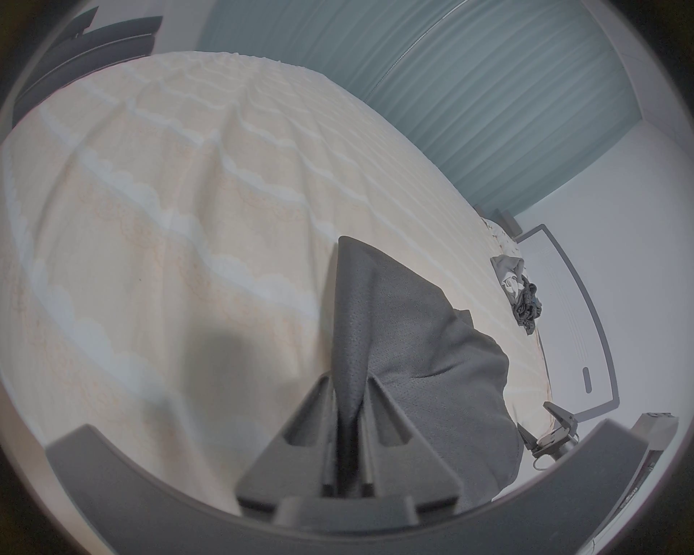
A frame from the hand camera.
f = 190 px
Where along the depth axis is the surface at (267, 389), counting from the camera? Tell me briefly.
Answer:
The depth of the surface at (267, 389) is 0.075 meters.
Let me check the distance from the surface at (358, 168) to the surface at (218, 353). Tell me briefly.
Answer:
Straight-line distance, the surface at (358, 168) to the surface at (218, 353): 0.275 meters.
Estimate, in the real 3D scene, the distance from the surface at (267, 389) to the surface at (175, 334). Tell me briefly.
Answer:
From the surface at (267, 389) to the surface at (175, 334) it is 0.048 meters.
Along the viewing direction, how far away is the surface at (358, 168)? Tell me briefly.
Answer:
The distance between the lens and the surface at (358, 168) is 0.250 meters.
